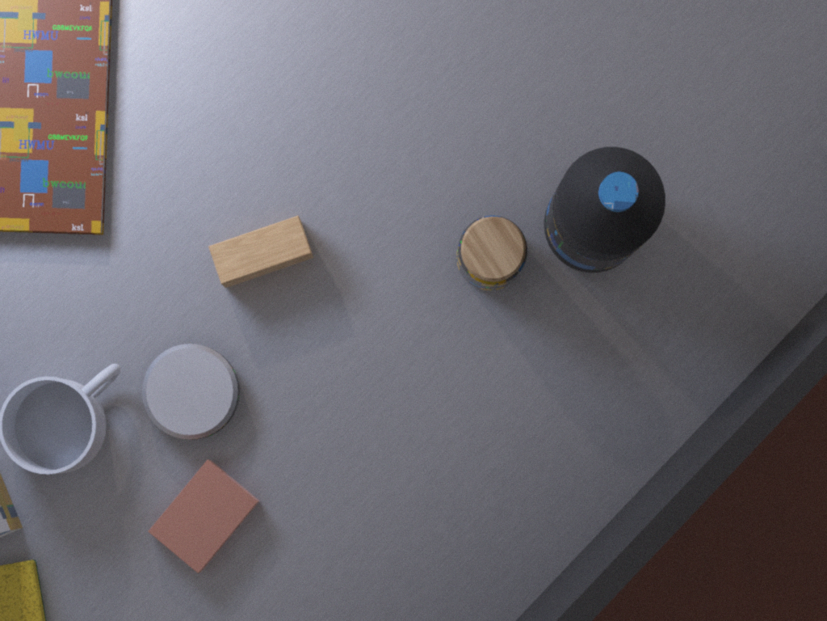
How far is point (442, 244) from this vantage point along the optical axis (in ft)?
7.924

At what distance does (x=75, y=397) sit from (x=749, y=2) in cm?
70.6

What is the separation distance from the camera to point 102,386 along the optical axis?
238.4 centimetres

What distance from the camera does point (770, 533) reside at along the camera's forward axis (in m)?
3.161

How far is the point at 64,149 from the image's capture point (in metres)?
2.396

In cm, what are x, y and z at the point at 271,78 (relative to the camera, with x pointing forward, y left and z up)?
(242.3, 12.8, 20.9)

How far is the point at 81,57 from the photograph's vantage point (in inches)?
94.49

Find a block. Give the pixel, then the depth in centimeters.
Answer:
(203,516), 237.1 centimeters

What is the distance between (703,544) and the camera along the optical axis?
316.1 centimetres

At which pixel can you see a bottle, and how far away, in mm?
(604, 209), 2131 mm

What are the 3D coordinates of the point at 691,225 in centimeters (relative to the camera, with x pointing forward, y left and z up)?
(241.6, -25.1, 7.7)

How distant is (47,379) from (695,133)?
621 mm

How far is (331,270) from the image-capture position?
2.414 metres

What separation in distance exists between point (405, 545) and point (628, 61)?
48.0cm

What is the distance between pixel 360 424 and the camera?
94.75 inches

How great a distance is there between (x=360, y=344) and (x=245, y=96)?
0.810 feet
